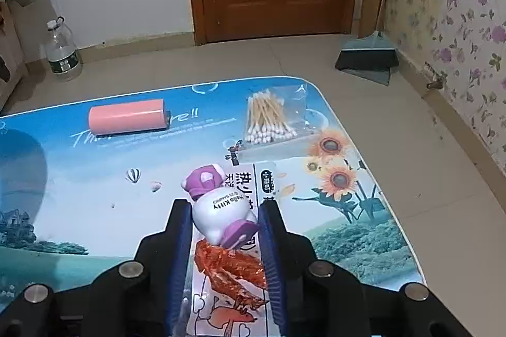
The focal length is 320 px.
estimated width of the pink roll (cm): 3.4
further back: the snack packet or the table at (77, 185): table
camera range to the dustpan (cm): 135.8
